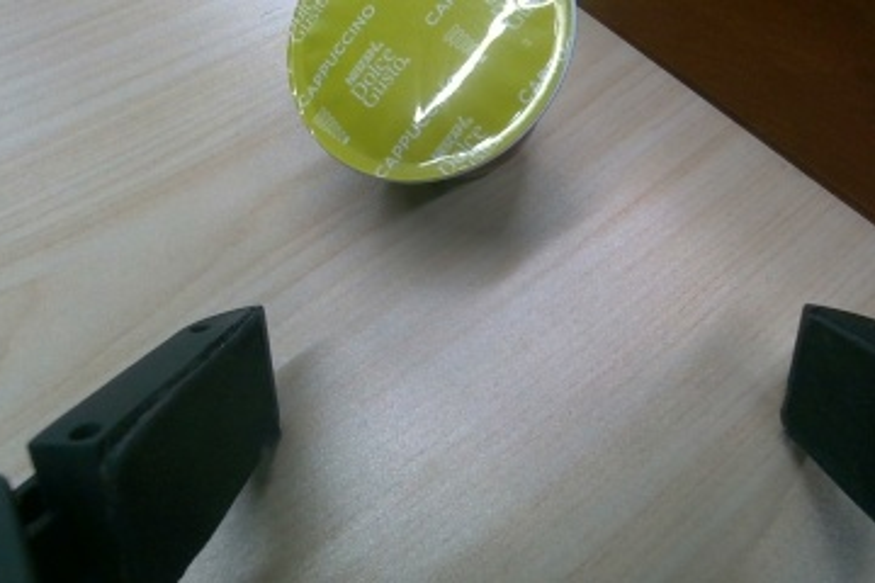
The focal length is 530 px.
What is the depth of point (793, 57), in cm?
11.1
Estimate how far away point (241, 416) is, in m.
0.07
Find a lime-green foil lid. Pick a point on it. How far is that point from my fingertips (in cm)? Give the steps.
Where the fingertips would meet: pixel (524, 322), depth ≈ 11.2 cm
Lime-green foil lid: pixel (431, 81), depth ≈ 9.1 cm
Forward = object depth - fingertip depth = 9.1 - 11.2 = -2.1 cm
Right of the fingertips ≈ -1.8 cm
Down from the fingertips ≈ -4.3 cm
Straight-line distance = sqrt(forward^2 + right^2 + down^2) = sqrt((-2.1)^2 + (-1.8)^2 + (-4.3)^2) = 5.1 cm
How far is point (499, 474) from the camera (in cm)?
9.4
